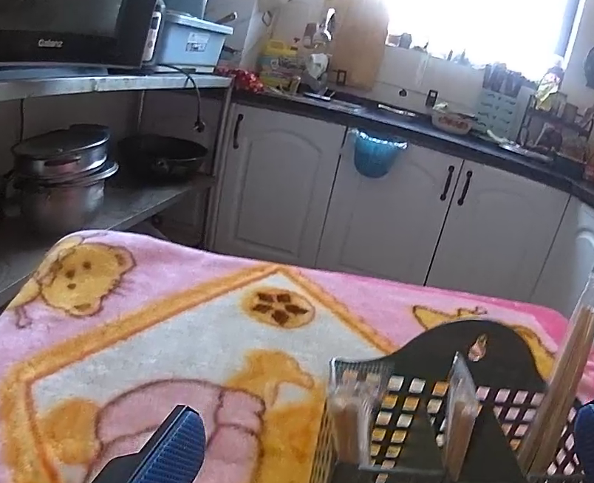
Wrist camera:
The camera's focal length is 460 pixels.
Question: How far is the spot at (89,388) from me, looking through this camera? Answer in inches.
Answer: 14.0 in

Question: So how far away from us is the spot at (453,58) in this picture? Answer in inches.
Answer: 73.5 in

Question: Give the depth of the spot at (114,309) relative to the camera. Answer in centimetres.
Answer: 47.8 cm

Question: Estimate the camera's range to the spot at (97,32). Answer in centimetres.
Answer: 67.8 cm

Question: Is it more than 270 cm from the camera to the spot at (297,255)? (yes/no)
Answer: No

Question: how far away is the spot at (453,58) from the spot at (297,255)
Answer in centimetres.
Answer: 113.4 cm

